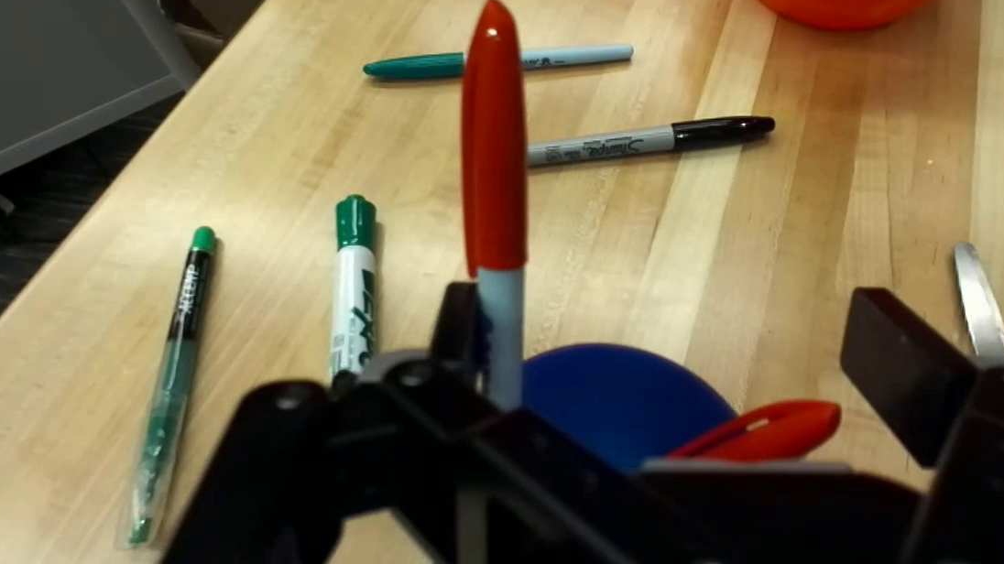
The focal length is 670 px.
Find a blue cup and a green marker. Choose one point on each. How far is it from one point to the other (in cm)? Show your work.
Blue cup: pixel (612, 393), depth ~ 17.5 cm
Green marker: pixel (352, 327), depth ~ 27.1 cm
Gap across the image ~ 9.5 cm
Depth gap = 27.1 - 17.5 = 9.6 cm
Distance = sqrt(gap across the image**2 + depth gap**2) = sqrt(9.5**2 + 9.6**2) = 13.5 cm
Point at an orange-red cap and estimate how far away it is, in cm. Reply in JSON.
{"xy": [494, 167], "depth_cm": 13.9}
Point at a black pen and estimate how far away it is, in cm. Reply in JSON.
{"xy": [714, 132], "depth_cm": 32.4}
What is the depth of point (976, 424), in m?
0.096
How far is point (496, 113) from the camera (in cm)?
13.6
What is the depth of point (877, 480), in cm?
9.3
